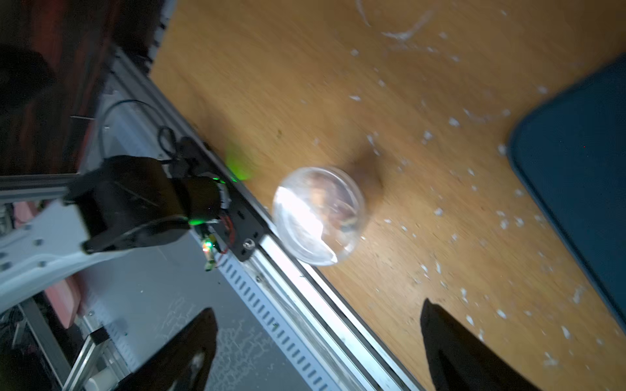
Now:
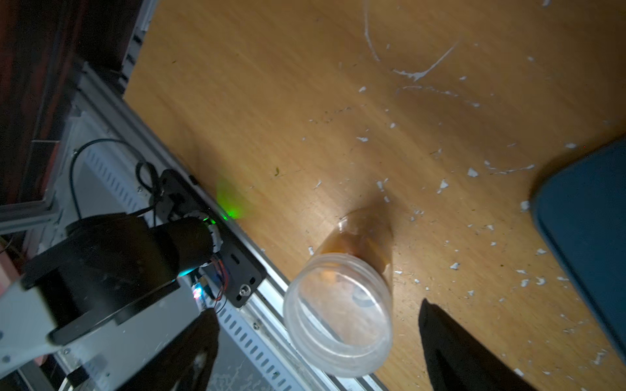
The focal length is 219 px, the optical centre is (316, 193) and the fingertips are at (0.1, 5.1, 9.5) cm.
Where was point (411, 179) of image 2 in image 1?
[398, 131]
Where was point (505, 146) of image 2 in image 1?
[483, 94]
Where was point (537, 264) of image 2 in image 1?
[515, 205]
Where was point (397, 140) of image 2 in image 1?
[385, 97]
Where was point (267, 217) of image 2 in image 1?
[270, 176]
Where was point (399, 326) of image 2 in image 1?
[388, 275]
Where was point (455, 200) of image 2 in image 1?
[439, 148]
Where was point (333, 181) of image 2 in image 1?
[328, 139]
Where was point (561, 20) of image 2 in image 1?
out of view
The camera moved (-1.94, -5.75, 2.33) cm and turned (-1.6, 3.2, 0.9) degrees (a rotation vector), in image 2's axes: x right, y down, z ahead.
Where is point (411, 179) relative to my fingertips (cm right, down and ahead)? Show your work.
Match in image 1: (398, 131)
Lens distortion: small, but non-square pixels can throw off triangulation
Depth ≈ 21.8 cm
Right of the camera = (x − centre x) × depth ÷ focal length = (411 − 316) × 21.8 ÷ 219 = 9.5 cm
Down from the camera = (y − centre y) × depth ÷ focal length = (179 − 193) × 21.8 ÷ 219 = -1.4 cm
From the fingertips = (right, down, depth) − fingertips = (9.5, -1.4, 21.8) − (0.1, 5.1, 9.5) = (9.4, -6.5, 12.3) cm
Between the fingers? no
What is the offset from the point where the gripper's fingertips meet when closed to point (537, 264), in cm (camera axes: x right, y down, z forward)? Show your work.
Match in image 1: (515, 205)
Lens distortion: small
Without the rotation = (515, 205) rotated by (1.6, -3.2, -0.9) degrees = (494, 196)
Parallax in y = 196 − 264 = -68 px
Pixels from centre = 196 − 193 = 3 px
Depth = (focal length × move down − pixels from centre × move ahead) ÷ parallax = (219 × (-5.75) − 3 × 2.33) ÷ (-68) = (-1259.25 − 6.99) ÷ (-68) = -1266.24 ÷ (-68) = 18.6 cm
Right of the camera ≈ 18.8 cm
Down from the camera ≈ 5.7 cm
From the fingertips = (right, down, depth) − fingertips = (18.8, 5.7, 18.6) − (0.1, 5.1, 9.5) = (18.7, 0.6, 9.1) cm
Between the fingers? no
